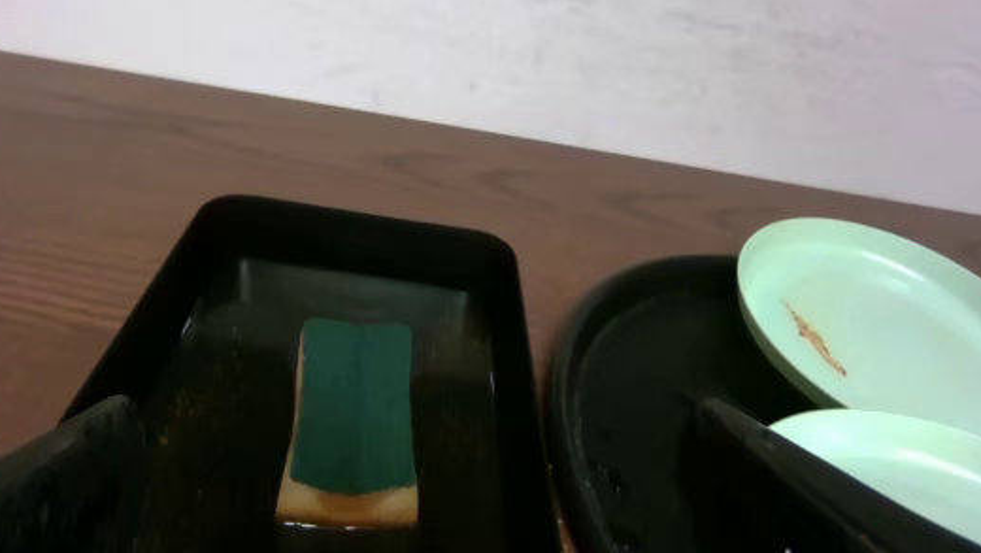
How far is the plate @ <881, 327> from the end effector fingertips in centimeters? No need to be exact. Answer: 44 cm from the fingertips.
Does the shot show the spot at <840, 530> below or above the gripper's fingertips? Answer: The spot at <840, 530> appears below the gripper's fingertips in the shot.
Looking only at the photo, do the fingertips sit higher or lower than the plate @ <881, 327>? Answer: In the photo, the fingertips appear lower than the plate @ <881, 327>.
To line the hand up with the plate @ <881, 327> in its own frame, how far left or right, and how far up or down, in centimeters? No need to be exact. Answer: You'd move 31 cm to the right and 17 cm down.
